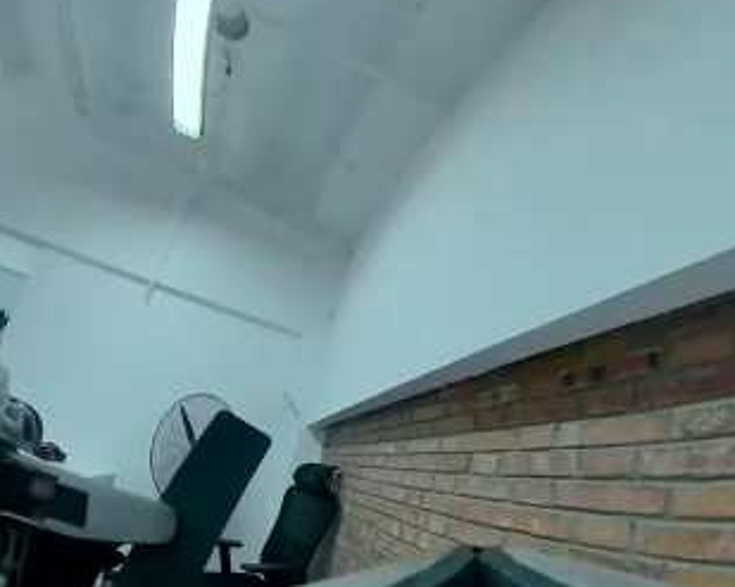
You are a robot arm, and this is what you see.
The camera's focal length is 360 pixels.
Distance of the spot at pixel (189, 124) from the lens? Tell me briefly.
The depth is 91.6 inches.
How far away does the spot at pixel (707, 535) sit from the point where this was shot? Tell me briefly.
Close to 9.8 inches.
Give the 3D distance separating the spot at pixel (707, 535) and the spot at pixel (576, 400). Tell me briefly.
Looks like 13.6 inches.
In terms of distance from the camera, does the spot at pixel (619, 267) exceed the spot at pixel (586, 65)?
No
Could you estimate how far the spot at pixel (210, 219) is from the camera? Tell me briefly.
Approximately 126.6 inches.
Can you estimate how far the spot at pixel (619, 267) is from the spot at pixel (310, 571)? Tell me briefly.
Best guess: 87.4 inches.
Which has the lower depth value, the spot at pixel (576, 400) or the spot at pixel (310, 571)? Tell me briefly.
Pretty sure it's the spot at pixel (576, 400).
